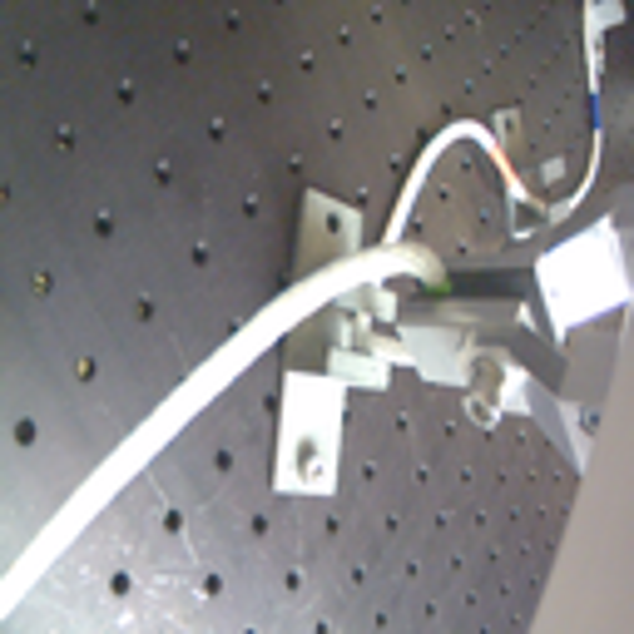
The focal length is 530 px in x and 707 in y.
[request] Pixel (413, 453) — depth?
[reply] Estimated at 24.1 centimetres.
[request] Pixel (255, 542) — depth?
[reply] Estimated at 19.1 centimetres.
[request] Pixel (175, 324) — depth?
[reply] Estimated at 17.5 centimetres.
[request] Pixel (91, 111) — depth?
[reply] Estimated at 15.8 centimetres.
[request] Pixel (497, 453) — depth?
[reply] Estimated at 28.3 centimetres.
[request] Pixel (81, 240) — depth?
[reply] Estimated at 15.6 centimetres.
